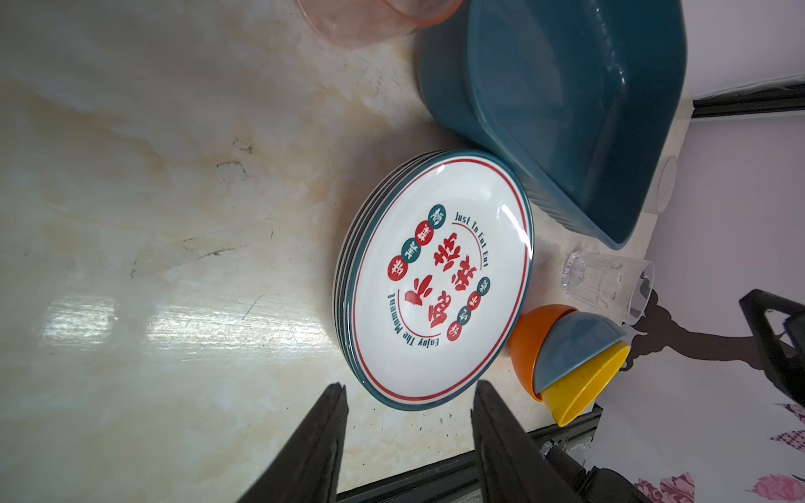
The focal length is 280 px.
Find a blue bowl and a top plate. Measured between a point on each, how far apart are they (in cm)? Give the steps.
Blue bowl: at (582, 334), depth ≈ 29.2 cm
Top plate: at (440, 273), depth ≈ 24.3 cm
Difference across the image ≈ 16.7 cm
Depth difference = 29.2 − 24.3 = 4.9 cm
Straight-line distance = √(difference across the image² + depth difference²) = √(16.7² + 4.9²) = 17.4 cm
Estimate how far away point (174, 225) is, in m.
0.149
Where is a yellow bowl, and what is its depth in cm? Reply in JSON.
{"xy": [574, 392], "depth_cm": 27.6}
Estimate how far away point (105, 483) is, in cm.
15.5
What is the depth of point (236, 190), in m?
0.161
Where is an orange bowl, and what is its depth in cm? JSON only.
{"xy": [535, 323], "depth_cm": 32.9}
